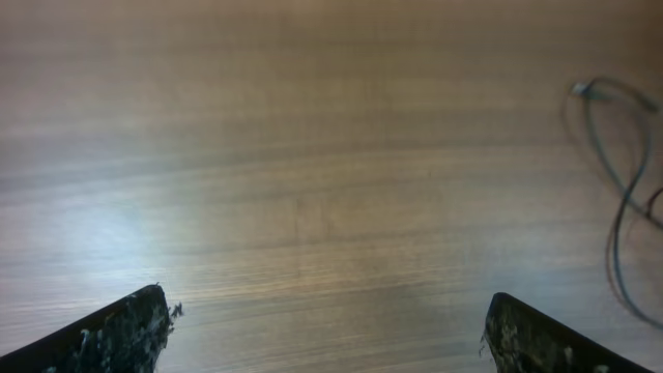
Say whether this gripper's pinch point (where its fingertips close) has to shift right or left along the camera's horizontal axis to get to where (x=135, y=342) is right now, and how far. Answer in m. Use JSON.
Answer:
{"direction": "left", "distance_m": 0.047}

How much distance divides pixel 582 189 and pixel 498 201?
119 mm

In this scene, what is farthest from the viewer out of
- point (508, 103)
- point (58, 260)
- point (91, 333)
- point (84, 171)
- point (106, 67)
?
point (508, 103)

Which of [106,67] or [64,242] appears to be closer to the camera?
[64,242]

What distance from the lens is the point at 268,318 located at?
34.1 cm

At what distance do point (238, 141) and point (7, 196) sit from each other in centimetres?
23.4

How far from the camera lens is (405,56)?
43.2 cm

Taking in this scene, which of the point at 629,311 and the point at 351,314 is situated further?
the point at 629,311

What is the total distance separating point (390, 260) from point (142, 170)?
0.933 ft

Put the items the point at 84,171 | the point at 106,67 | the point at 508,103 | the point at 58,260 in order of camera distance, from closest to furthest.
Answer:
the point at 58,260, the point at 84,171, the point at 106,67, the point at 508,103

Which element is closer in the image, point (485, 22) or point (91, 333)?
point (91, 333)

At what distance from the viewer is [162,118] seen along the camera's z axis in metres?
0.373

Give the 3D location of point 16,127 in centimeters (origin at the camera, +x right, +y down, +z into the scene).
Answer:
(-33.5, -6.3, 35.2)

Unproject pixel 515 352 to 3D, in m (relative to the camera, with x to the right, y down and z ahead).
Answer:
(0.045, 0.041, 0.082)

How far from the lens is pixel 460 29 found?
452 mm

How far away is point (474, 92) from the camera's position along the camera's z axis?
43.3 cm

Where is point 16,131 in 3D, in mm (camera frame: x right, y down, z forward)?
(-335, -60, 352)

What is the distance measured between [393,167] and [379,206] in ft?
0.165

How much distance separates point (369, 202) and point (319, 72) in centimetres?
17.1

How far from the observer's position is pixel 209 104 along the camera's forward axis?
38.4cm

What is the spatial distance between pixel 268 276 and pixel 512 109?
36.7 cm

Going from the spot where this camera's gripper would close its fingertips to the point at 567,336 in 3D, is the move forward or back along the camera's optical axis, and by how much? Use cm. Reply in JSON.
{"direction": "back", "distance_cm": 2.8}

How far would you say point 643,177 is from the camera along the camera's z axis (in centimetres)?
43.7

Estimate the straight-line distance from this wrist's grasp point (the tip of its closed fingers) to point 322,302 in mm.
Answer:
270

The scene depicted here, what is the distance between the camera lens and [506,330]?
0.282 feet

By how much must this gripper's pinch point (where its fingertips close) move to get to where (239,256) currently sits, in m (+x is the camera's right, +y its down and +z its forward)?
(-0.096, 0.038, 0.255)

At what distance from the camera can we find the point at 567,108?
446 mm
